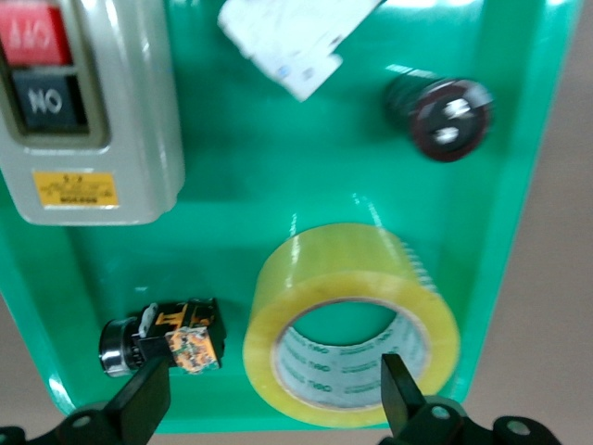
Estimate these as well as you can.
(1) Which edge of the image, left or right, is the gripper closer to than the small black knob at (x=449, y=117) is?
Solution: Left.
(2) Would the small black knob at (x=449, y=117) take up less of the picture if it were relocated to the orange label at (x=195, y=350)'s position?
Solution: Yes.
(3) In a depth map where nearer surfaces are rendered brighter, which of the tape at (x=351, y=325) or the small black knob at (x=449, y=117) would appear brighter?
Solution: The small black knob.
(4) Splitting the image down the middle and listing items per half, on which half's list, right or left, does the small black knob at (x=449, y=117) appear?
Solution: Right.
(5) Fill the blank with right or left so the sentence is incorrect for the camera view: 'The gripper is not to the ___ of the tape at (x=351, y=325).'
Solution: Left.
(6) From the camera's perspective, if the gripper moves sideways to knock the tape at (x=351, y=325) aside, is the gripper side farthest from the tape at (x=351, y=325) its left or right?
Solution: Left.
